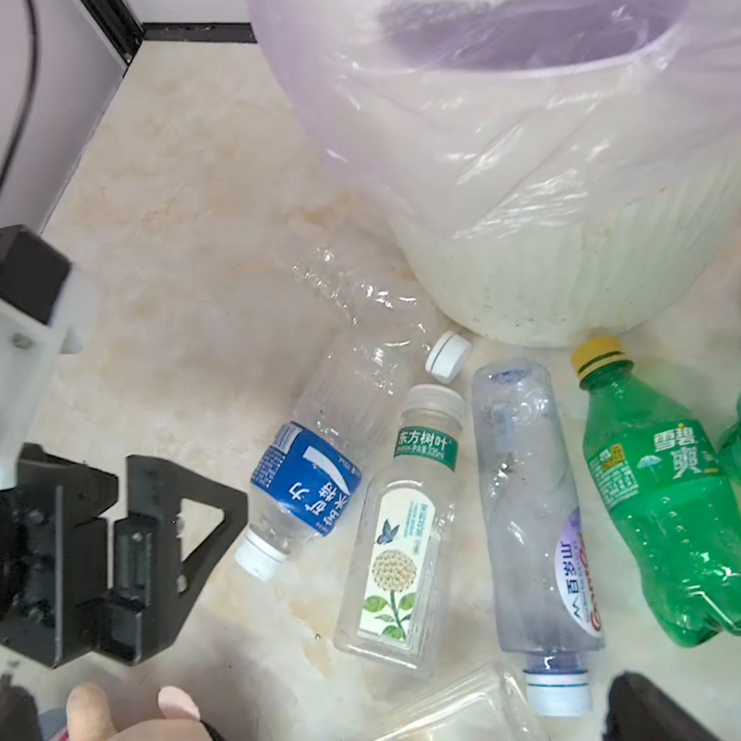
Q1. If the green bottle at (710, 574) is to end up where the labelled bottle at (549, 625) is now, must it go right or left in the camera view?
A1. left

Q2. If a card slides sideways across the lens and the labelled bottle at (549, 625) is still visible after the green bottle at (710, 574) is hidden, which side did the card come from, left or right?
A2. right

